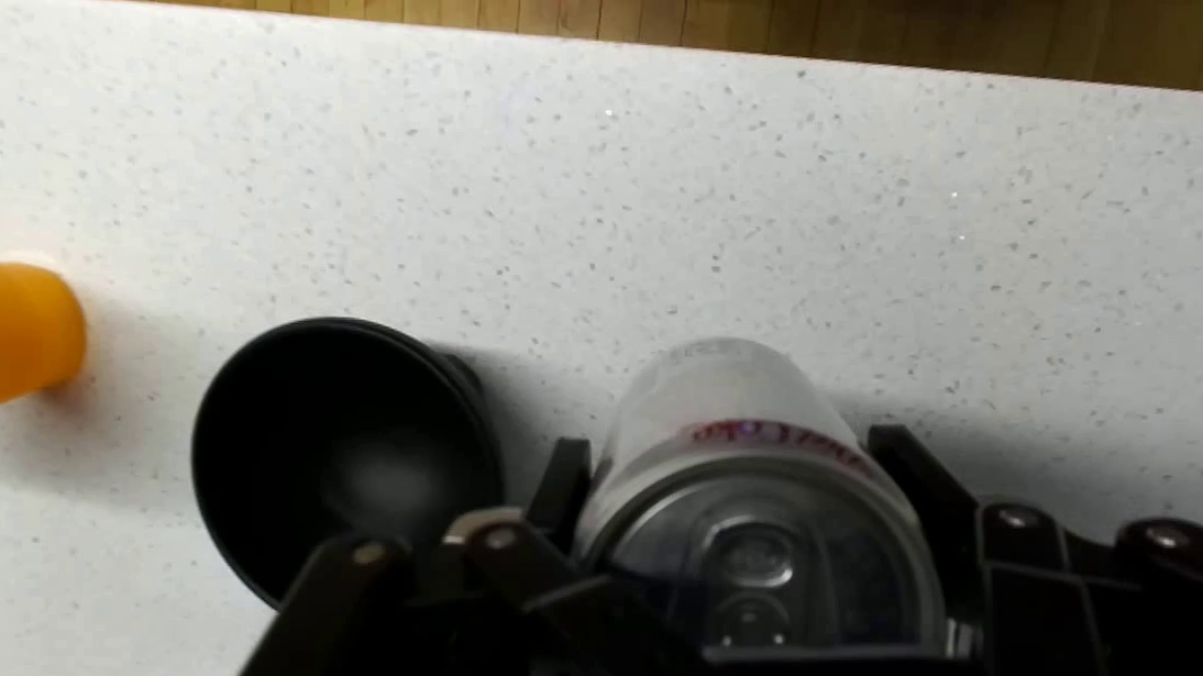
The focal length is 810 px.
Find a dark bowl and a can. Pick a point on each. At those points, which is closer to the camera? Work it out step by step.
Dark bowl: pixel (343, 449), depth ~ 34.1 cm
Can: pixel (749, 518), depth ~ 11.5 cm
Depths: 11.5 < 34.1
Answer: can
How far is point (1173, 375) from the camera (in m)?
0.29
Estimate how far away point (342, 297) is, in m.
0.35
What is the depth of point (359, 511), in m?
0.35
